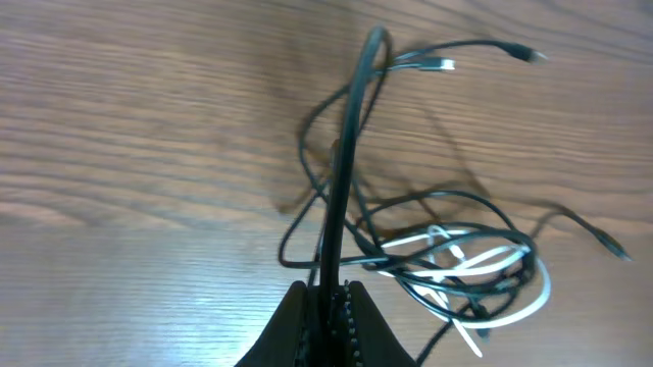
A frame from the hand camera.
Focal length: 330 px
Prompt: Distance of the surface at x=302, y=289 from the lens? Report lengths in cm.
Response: roughly 8.7cm

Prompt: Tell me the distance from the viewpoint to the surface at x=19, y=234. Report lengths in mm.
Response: roughly 241mm

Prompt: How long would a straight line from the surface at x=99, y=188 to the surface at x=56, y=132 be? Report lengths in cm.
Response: roughly 5.1cm

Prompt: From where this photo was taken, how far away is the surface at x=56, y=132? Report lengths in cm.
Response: roughly 24.7cm

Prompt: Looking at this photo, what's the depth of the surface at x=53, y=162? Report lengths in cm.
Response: roughly 24.6cm

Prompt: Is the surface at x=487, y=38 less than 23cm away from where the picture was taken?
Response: nope

